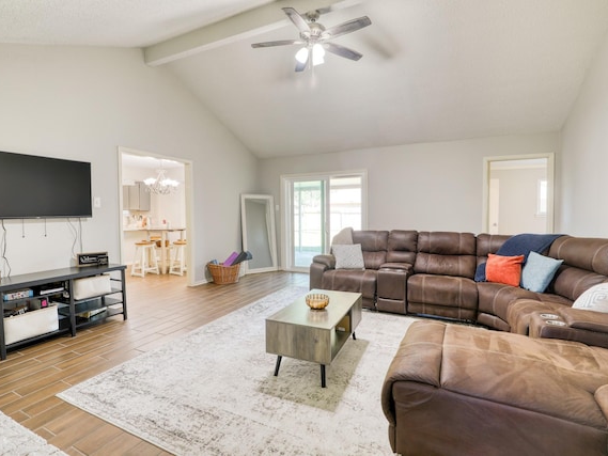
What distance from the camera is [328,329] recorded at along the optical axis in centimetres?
209

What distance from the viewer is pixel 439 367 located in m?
1.47

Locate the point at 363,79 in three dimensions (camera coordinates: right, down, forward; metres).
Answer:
(0.83, -2.07, 4.32)

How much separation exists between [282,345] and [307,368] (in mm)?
354

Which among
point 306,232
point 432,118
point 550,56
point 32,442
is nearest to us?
point 32,442

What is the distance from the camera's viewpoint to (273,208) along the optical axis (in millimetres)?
6710

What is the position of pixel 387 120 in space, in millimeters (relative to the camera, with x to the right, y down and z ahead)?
(1352, -1765, 5066)

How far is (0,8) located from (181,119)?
2777 mm

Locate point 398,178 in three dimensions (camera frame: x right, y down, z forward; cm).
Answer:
(171, -90, 567)

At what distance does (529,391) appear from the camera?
1278 mm

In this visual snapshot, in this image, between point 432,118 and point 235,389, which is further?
point 432,118

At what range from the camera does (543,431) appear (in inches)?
47.2

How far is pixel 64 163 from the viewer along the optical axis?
3.23 m

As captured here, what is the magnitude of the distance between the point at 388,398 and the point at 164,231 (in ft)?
18.8

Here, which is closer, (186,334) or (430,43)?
(186,334)

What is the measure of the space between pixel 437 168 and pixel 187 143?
4263 millimetres

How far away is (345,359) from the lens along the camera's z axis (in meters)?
2.54

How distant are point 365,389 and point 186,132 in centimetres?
454

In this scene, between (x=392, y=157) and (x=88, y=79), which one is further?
(x=392, y=157)

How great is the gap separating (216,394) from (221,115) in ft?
15.9

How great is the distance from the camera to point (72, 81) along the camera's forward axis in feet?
10.9

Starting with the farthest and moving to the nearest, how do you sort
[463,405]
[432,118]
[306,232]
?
1. [306,232]
2. [432,118]
3. [463,405]

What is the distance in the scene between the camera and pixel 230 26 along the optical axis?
11.4ft
